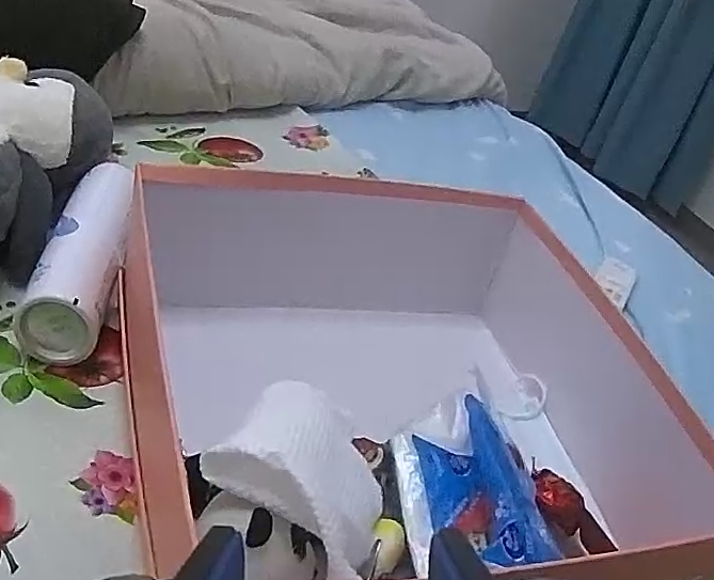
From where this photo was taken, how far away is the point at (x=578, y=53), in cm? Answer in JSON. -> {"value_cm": 253.7}
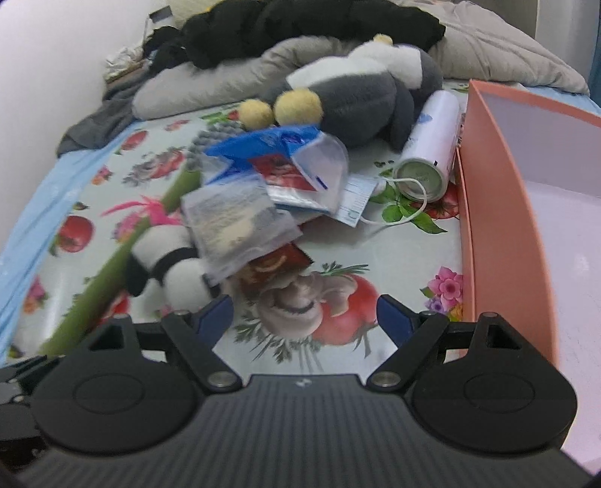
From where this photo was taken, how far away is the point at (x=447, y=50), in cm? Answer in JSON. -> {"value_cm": 42.3}
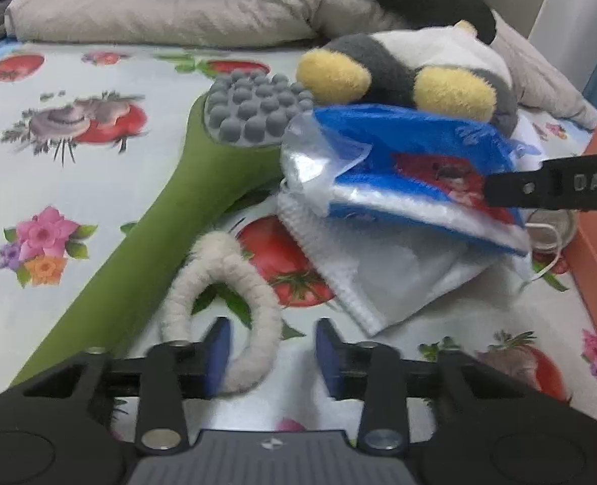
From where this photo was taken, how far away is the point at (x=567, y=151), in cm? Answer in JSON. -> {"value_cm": 52.2}
